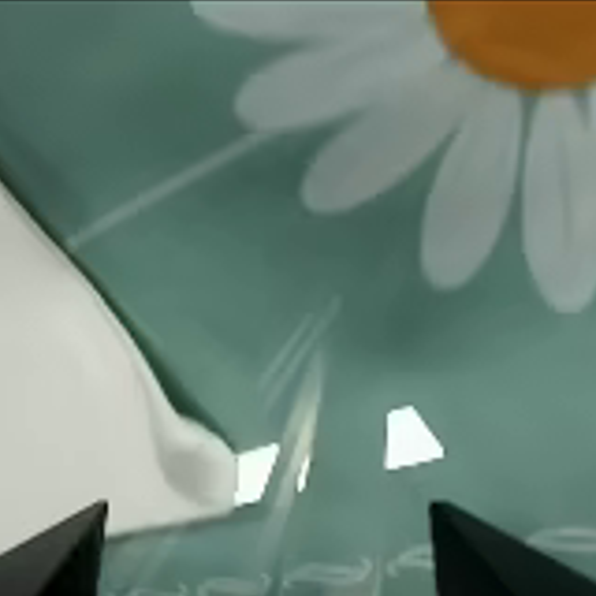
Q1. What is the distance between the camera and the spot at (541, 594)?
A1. 14 centimeters

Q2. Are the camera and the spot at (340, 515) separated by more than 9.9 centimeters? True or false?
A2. true

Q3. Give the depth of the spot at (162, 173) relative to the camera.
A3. 20 centimeters

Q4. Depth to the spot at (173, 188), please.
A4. 20 centimeters

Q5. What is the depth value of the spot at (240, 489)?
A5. 25 centimeters

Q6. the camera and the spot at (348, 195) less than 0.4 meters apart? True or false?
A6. true

